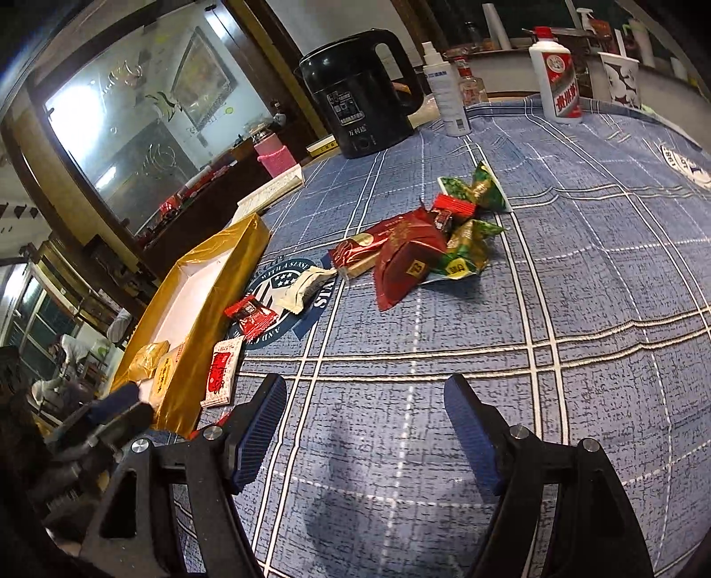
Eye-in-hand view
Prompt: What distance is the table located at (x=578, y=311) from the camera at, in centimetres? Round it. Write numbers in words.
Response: Thirteen centimetres

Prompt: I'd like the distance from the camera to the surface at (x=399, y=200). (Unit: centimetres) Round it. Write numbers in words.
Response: Twenty-nine centimetres

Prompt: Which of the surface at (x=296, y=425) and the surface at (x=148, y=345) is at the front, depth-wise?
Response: The surface at (x=296, y=425)

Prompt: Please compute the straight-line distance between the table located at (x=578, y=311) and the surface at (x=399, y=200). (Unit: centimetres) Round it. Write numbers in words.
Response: Twenty-two centimetres

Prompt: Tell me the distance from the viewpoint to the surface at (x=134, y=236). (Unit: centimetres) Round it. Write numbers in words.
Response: One hundred two centimetres

